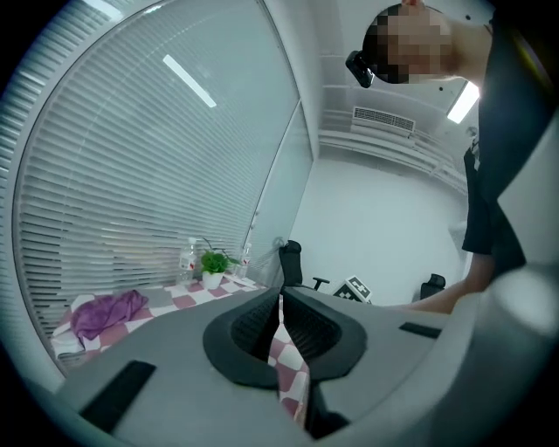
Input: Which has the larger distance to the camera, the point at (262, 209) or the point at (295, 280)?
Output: The point at (295, 280) is the more distant one.
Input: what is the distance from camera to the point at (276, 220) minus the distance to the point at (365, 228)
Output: Roughly -0.49 m.
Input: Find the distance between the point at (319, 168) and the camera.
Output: Approximately 2.17 m.
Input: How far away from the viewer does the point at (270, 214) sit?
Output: Estimated at 1.25 m.
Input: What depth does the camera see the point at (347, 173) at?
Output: Maybe 2.06 m.
